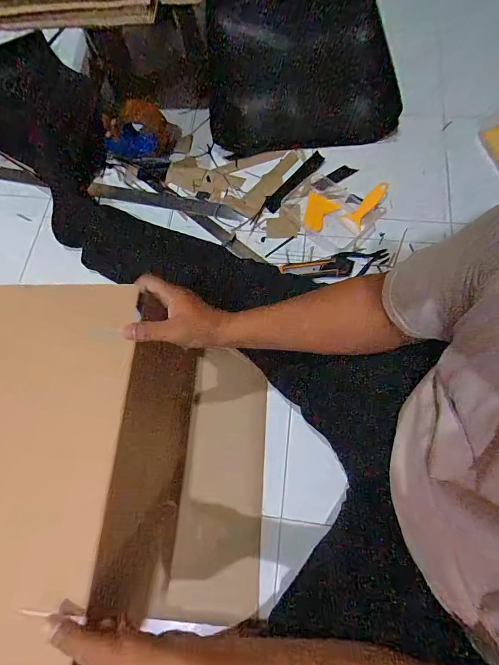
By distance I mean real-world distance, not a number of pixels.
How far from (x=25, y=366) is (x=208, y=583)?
0.43m

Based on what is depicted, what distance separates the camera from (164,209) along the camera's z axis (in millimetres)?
777

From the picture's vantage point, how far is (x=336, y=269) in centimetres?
70.0

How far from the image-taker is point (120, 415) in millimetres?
581

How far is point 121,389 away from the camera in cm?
58.3

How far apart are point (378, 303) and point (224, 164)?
21.29 inches

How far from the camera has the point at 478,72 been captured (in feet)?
2.55

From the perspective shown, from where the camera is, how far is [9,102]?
0.82 m

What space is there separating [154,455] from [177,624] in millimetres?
245

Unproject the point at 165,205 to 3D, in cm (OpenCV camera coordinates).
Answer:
(-18.5, -28.1, 78.1)

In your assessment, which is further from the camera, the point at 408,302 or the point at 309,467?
the point at 309,467

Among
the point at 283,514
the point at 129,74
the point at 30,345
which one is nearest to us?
the point at 30,345

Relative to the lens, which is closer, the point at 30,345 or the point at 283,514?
the point at 30,345

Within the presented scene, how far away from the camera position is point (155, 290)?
18.45 inches

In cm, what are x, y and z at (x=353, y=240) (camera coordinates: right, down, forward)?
(21.1, -18.7, 72.0)

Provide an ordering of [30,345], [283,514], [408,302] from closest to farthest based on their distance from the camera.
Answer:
[408,302], [30,345], [283,514]

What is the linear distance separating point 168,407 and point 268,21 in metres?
0.68

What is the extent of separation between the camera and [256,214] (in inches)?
29.82

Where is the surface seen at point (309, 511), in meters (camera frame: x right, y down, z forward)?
(0.098, 0.292, 0.579)

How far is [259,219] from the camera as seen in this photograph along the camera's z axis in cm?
75.3

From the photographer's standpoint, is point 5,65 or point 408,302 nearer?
point 408,302

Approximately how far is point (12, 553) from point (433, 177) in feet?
3.63

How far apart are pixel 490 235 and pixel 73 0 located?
2.159 feet
